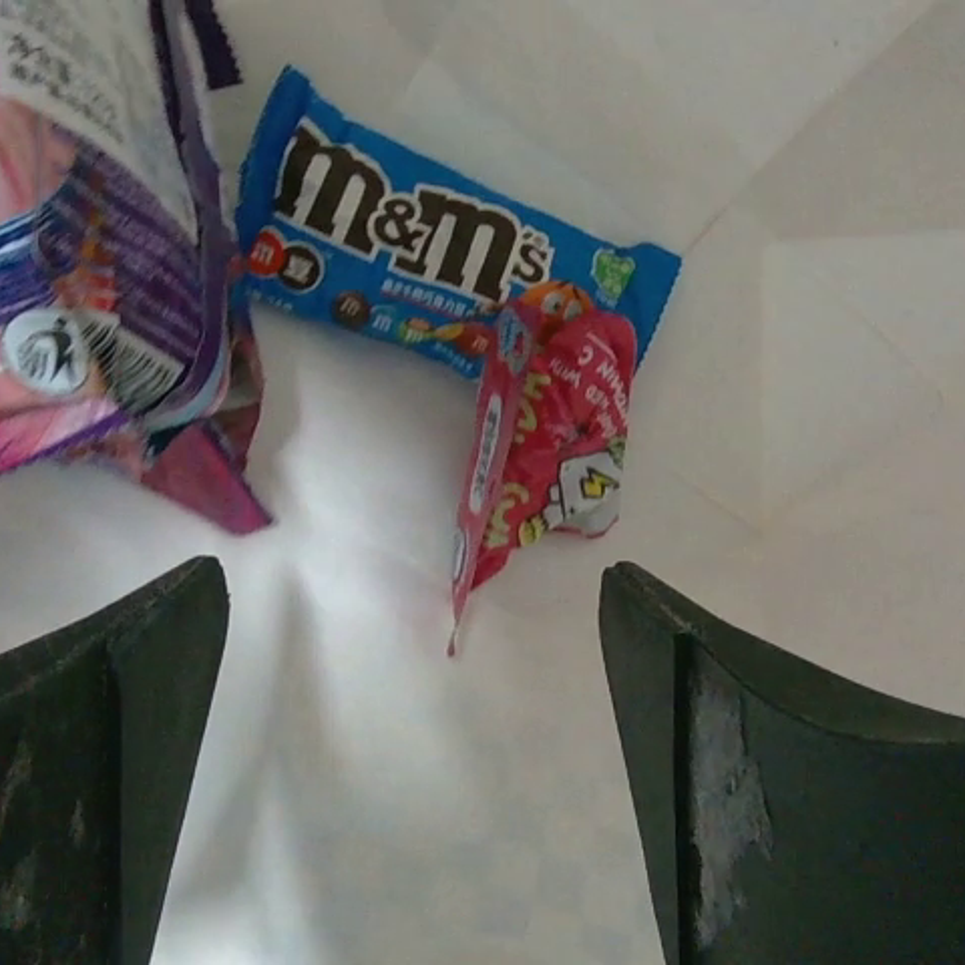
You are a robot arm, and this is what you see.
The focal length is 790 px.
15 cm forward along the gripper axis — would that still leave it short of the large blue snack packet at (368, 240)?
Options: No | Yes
No
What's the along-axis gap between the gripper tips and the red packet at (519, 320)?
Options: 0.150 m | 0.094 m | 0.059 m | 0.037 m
0.094 m
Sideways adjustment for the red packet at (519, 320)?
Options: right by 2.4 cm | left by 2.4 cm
right by 2.4 cm
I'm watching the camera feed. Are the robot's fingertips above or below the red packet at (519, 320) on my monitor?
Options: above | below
below
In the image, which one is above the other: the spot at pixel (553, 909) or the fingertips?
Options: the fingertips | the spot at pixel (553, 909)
the fingertips
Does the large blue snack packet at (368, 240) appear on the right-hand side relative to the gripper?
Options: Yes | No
No
